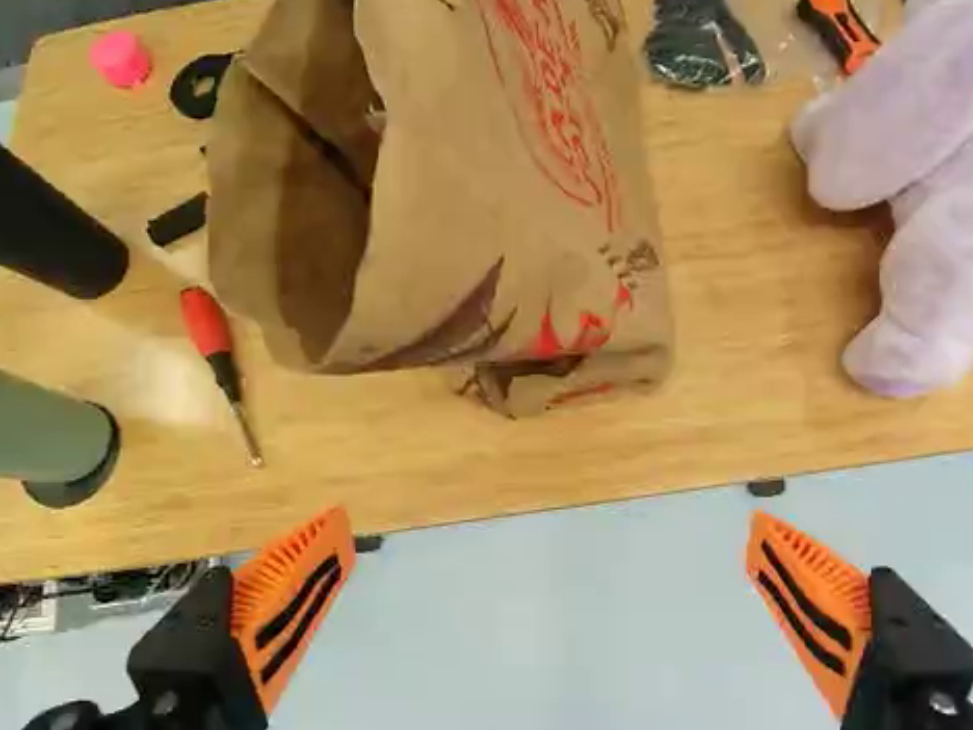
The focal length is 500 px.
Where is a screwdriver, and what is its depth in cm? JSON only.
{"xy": [204, 319], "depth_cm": 42.1}
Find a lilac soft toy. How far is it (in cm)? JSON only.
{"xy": [953, 127], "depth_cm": 31.2}
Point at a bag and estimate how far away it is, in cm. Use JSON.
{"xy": [427, 157], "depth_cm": 12.0}
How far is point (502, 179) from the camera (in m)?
0.15
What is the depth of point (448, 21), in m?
0.17
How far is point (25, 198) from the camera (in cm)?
36.3
